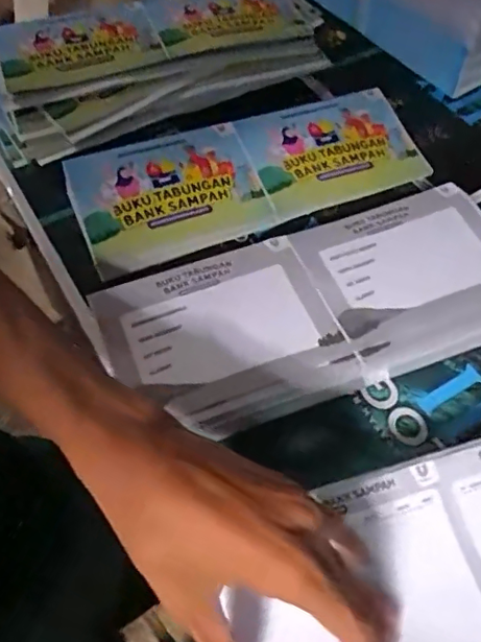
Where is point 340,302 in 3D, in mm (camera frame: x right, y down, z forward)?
(71, -13, 421)

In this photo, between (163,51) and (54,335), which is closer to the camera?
(54,335)

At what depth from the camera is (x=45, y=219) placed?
0.506 meters

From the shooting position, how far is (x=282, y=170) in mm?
514

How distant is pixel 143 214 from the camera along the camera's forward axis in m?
0.486

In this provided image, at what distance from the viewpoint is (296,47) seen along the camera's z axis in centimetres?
58.5

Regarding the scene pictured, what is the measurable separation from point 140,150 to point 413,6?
319 millimetres

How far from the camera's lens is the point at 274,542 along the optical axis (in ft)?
0.822

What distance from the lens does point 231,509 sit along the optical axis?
25.9 centimetres

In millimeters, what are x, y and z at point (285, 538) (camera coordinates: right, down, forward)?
(19, 91, 253)

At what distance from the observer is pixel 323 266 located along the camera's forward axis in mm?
438

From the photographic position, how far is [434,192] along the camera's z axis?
48.0cm

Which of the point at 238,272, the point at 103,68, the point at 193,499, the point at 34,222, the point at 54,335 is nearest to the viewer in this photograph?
the point at 193,499

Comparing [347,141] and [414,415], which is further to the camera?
[347,141]

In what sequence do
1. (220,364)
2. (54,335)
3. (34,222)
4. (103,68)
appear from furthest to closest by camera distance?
(103,68) → (34,222) → (220,364) → (54,335)

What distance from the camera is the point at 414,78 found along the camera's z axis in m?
0.606

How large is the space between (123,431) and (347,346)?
0.583 feet

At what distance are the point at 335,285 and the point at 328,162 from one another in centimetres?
14.6

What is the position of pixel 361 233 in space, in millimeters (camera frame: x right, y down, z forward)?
(93, -68, 455)

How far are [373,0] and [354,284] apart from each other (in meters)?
0.375

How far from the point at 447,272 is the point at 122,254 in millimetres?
248

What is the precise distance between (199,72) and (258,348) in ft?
1.015

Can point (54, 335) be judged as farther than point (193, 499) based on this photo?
Yes
